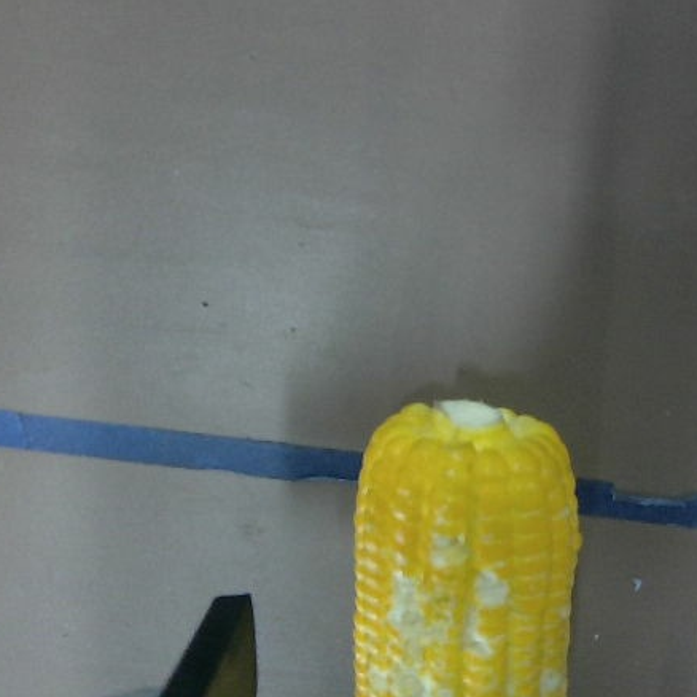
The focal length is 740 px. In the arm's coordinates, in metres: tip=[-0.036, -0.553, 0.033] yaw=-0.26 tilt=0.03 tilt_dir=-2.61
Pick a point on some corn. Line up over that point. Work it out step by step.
Corn: pixel (467, 508)
Where the gripper would land: (473, 609)
Offset right in the picture ~ -0.002 m
Offset up in the picture ~ 0.026 m
Picture right, in the arm's axes = (cos(yaw), sin(yaw)) = (cos(-0.26), sin(-0.26)) = (0.966, -0.257)
Picture up, in the arm's axes = (-sin(yaw), cos(yaw)) = (0.257, 0.966)
Move = offset right * picture right + offset up * picture up = -0.002 * (0.966, -0.257) + 0.026 * (0.257, 0.966) = (0.005, 0.026) m
Goal = tip + move = (-0.036, -0.553) + (0.005, 0.026) = (-0.031, -0.527) m
Distance to move = sqrt(0.005**2 + 0.026**2) = 0.026 m
Lined up before moving (within 0.02 m)? 0.026 >= 0.02, so no
